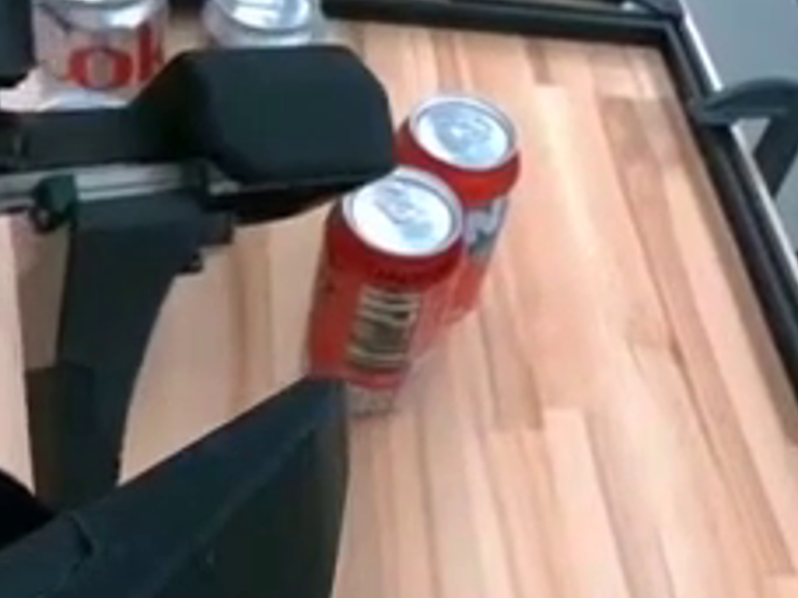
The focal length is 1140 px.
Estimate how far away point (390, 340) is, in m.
0.526
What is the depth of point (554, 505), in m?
0.567
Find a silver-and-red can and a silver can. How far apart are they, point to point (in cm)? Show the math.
Silver-and-red can: at (96, 33), depth ≈ 56.4 cm
Silver can: at (260, 15), depth ≈ 58.4 cm
Offset in the image plane ≈ 7.8 cm
Depth offset = 58.4 - 56.4 = 2.0 cm
Distance = sqrt(offset in the image plane^2 + depth offset^2) = sqrt(7.8^2 + 2.0^2) = 8.1 cm
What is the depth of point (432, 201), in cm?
51.8
